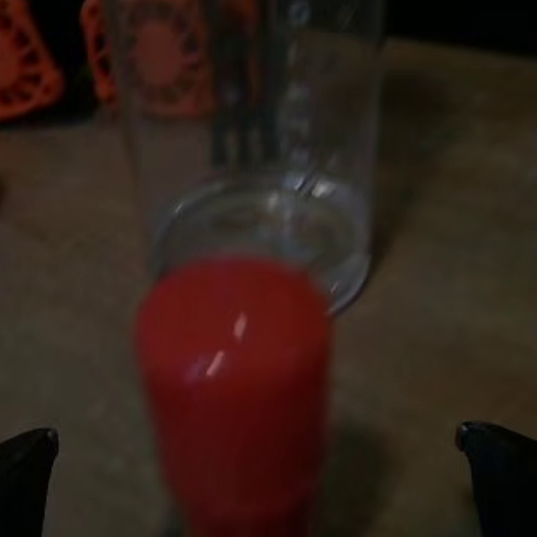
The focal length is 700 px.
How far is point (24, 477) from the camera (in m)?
0.09
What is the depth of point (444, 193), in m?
0.26
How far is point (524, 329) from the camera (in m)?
0.20
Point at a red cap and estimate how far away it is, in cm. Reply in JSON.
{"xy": [234, 336], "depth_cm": 7.9}
